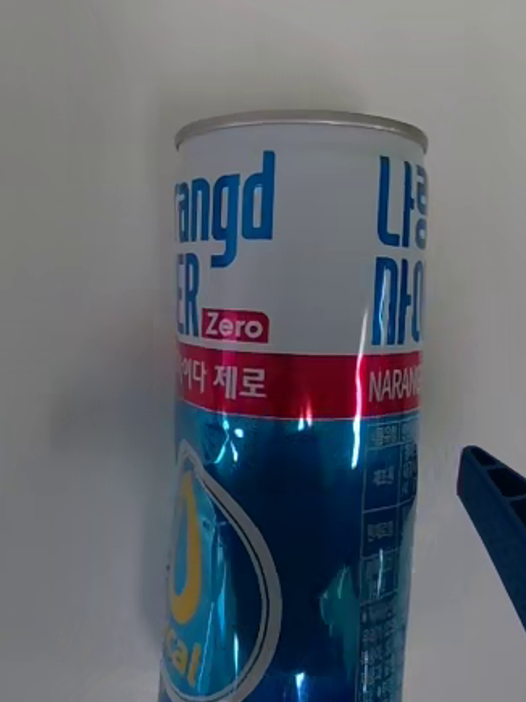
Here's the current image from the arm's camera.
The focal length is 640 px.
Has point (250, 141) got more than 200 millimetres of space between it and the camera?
no
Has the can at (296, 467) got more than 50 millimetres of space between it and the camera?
yes
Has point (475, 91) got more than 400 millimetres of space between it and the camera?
no
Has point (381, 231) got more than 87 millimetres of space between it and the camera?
yes
